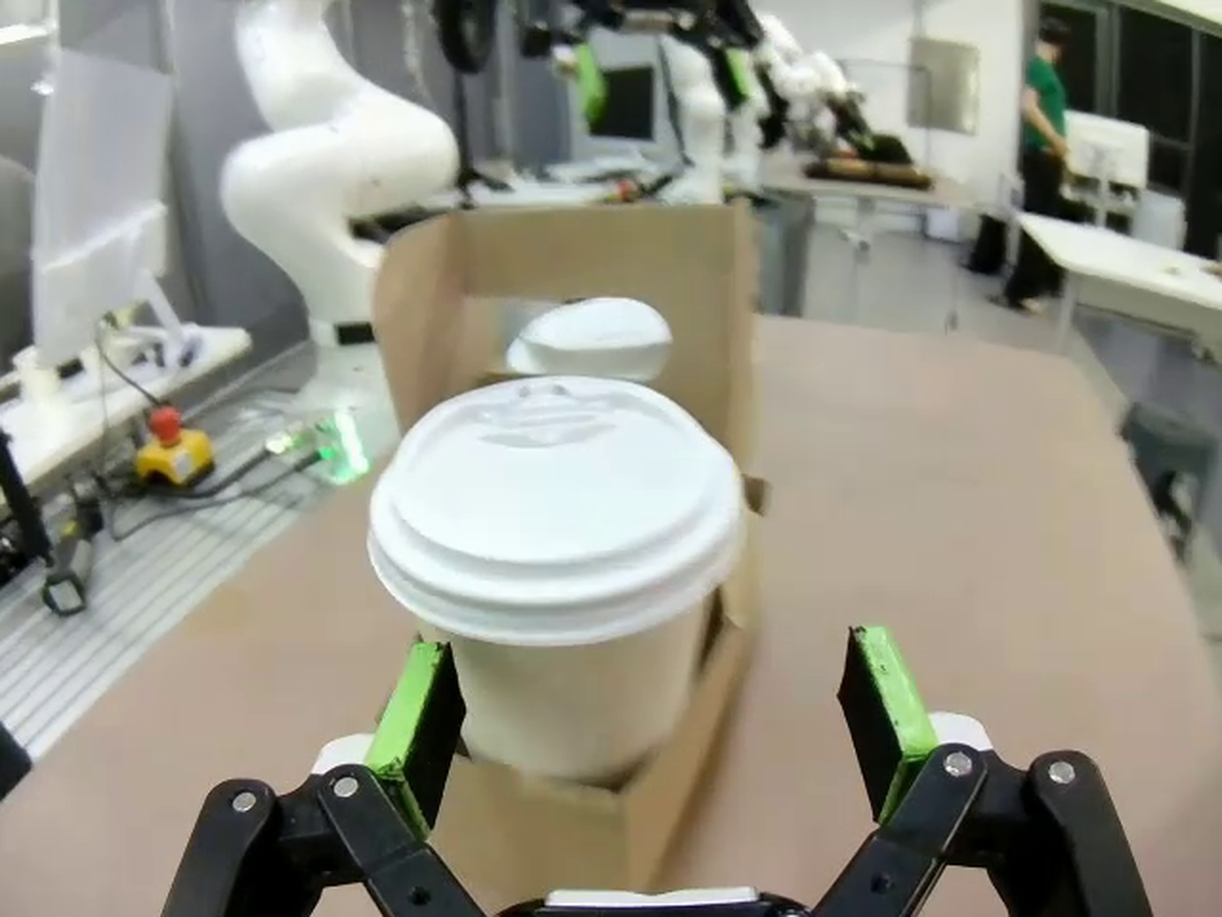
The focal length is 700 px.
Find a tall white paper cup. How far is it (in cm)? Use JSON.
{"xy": [558, 516], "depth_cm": 14.6}
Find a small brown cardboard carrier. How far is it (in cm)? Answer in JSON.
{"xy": [520, 835], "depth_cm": 19.6}
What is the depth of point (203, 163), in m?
2.600
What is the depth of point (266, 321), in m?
3.313
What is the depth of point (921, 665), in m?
0.316
